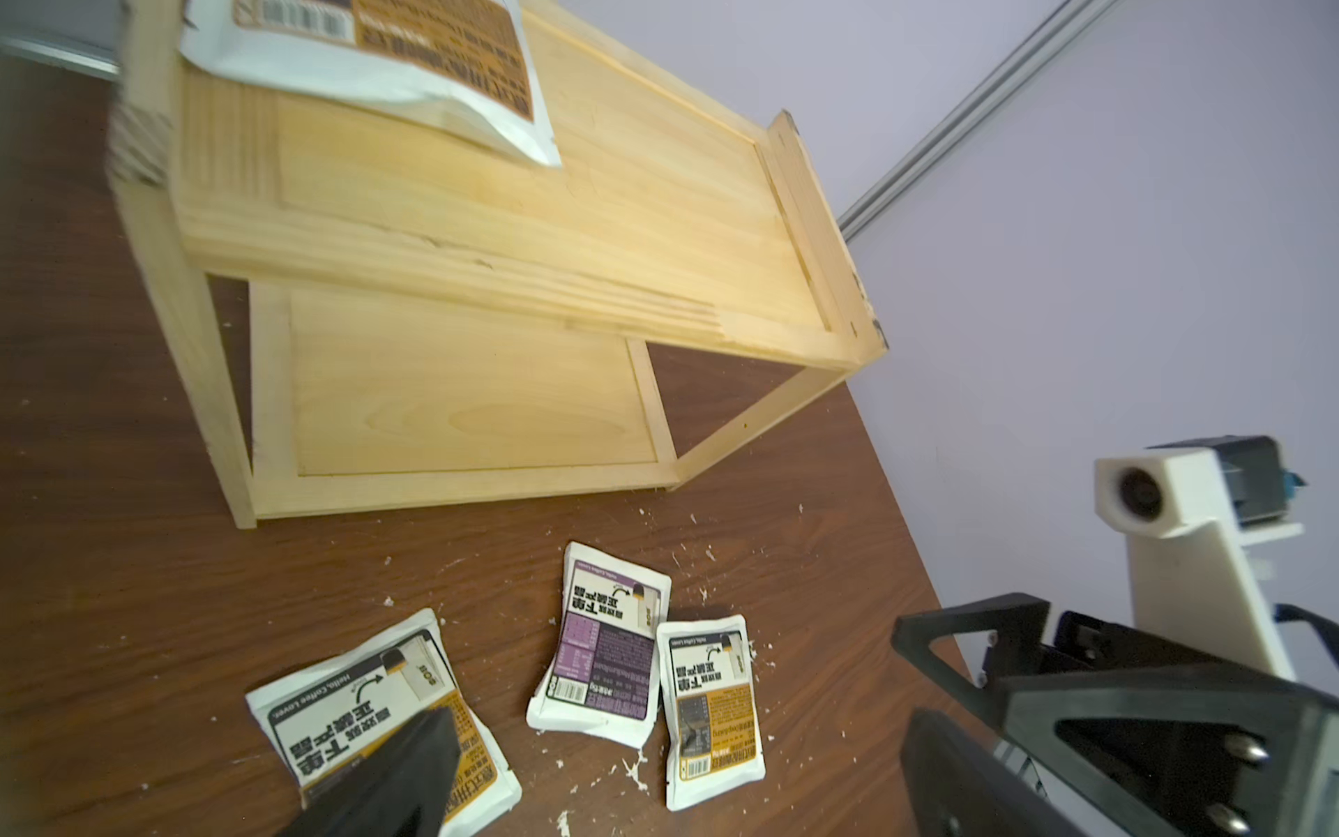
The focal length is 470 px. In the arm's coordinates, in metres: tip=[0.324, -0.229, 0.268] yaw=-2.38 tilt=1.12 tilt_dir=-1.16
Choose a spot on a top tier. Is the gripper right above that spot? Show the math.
Top tier: at (676, 239)
Going straight down, the gripper lands at: (422, 735)
Error right in the image: about 0.025 m
Error up in the image: about 0.187 m
Image right, in the arm's axes = (cos(yaw), sin(yaw)) = (cos(-2.38), sin(-2.38)) = (-0.724, -0.690)
Image up, in the arm's axes = (-sin(yaw), cos(yaw)) = (0.690, -0.724)
Move = error right * image right + error up * image up = 0.025 * (-0.724, -0.690) + 0.187 * (0.690, -0.724) = (0.111, -0.153) m
Target = tip + move = (0.324, -0.229) + (0.111, -0.153) = (0.435, -0.382) m
Length of the move = sqrt(0.111^2 + (-0.153)^2) = 0.189 m
Lined up (within 0.02 m)? 0.189 >= 0.02, so no
